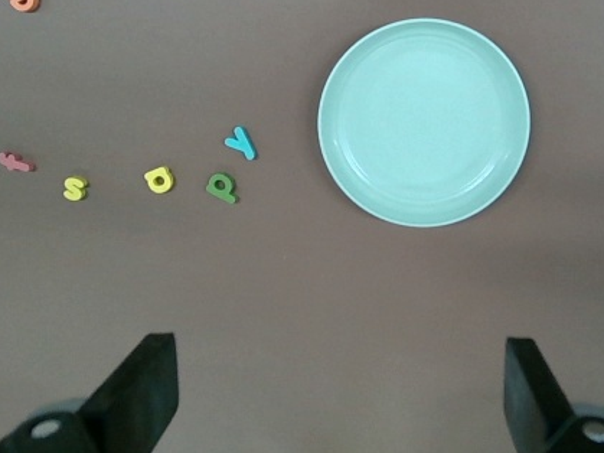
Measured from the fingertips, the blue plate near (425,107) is 394 mm away.
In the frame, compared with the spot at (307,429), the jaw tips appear higher.
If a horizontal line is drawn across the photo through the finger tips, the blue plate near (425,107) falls above it.
